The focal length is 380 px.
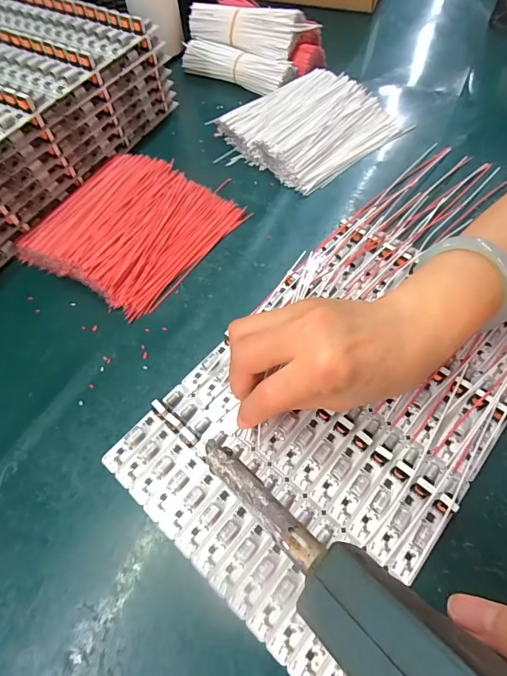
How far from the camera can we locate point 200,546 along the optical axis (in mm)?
232

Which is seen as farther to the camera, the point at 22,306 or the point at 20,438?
the point at 22,306

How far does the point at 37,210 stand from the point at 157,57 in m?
0.209

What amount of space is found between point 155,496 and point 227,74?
47.9 centimetres

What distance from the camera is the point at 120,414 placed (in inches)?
10.83

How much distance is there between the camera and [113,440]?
26.6cm

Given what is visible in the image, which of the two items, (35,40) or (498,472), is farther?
(35,40)

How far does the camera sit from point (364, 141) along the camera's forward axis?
0.404 m

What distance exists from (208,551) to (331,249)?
0.252 meters

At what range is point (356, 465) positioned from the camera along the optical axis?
25.1 centimetres

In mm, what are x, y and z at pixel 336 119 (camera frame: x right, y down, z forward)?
(89, -234, 404)

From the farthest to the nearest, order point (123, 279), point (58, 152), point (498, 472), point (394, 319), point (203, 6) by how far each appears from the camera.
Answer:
point (203, 6) → point (58, 152) → point (123, 279) → point (498, 472) → point (394, 319)

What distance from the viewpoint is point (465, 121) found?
0.417m

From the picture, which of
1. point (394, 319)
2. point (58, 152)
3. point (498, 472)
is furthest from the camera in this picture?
point (58, 152)

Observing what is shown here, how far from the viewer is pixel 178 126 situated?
44.4 centimetres

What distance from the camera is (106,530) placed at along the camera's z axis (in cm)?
23.9

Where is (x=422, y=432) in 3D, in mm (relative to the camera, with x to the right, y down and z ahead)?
(116, 65, 259)

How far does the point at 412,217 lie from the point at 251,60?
277 mm

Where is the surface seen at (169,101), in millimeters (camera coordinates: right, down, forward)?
(-99, -280, 446)

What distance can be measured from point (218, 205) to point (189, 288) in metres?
0.096

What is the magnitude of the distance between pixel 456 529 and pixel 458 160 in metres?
0.350

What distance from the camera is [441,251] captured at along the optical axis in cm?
26.2
